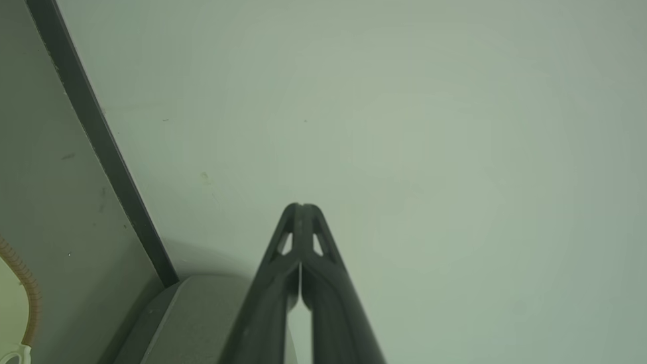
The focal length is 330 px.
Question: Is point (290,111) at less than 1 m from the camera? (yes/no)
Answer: Yes.

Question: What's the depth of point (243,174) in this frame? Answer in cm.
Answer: Roughly 60.0 cm.

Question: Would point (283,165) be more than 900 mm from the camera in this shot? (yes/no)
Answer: No.

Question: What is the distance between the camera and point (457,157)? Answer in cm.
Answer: Roughly 56.3 cm.

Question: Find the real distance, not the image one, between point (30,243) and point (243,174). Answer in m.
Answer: Roughly 0.361 m.

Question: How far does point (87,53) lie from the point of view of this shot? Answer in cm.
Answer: Roughly 48.9 cm.

